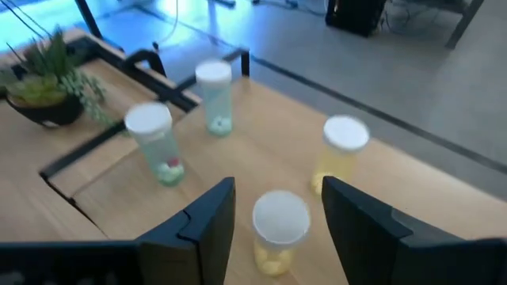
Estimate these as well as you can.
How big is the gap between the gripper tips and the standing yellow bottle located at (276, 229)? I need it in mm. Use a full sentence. The standing yellow bottle located at (276, 229) sits 20 mm from the gripper's fingertips.
